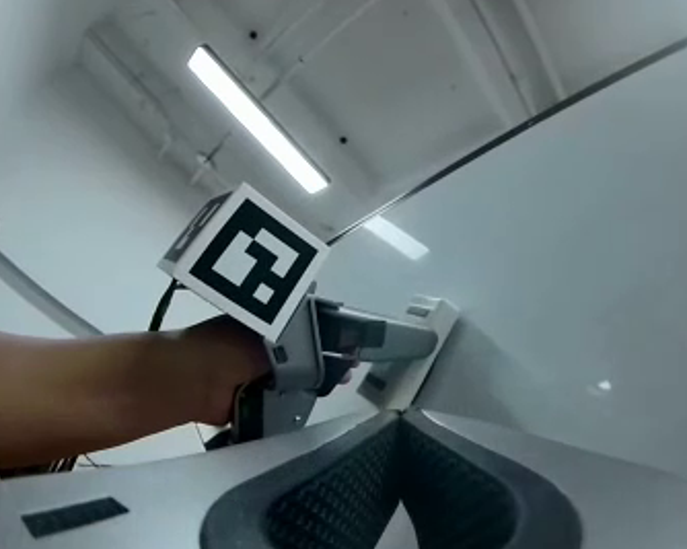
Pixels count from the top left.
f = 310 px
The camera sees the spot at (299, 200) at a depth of 2.97 metres.
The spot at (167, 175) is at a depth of 2.81 metres.
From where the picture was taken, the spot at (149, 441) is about 2.09 metres away.
